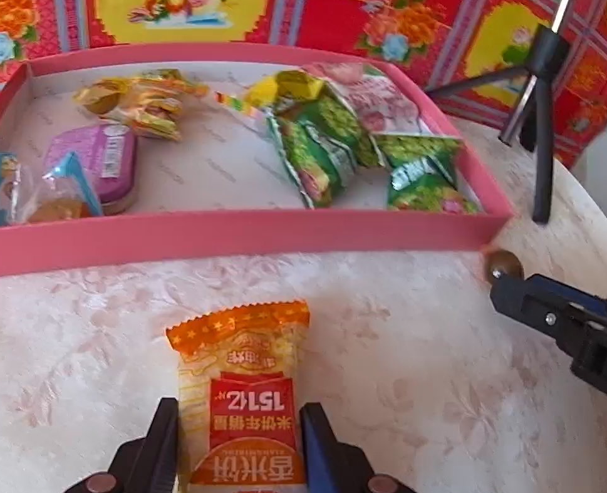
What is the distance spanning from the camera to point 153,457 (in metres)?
0.076

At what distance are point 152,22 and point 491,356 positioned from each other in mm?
284

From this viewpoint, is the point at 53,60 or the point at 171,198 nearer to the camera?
the point at 171,198

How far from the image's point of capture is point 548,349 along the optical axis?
0.594 feet

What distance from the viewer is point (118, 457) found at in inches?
2.97

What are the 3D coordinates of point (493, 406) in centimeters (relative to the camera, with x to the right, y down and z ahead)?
(9.0, 6.7, 14.9)

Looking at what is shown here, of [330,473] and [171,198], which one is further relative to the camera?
[171,198]

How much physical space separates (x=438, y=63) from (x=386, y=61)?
52mm

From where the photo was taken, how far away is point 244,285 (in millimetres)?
156

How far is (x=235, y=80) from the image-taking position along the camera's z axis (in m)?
0.265

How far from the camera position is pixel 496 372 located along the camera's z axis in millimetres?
161

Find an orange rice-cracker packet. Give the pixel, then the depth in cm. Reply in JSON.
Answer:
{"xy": [243, 449], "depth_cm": 9.4}

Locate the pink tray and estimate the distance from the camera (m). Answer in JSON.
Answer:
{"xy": [215, 242], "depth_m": 0.150}

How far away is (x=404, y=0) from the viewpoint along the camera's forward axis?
0.247m

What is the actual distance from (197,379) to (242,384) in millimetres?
14

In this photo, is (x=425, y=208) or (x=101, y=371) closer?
(x=101, y=371)

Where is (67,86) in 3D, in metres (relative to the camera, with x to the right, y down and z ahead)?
(-0.158, -0.123, 0.219)

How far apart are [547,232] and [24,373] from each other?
33.7 cm

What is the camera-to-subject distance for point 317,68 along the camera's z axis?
0.789 feet
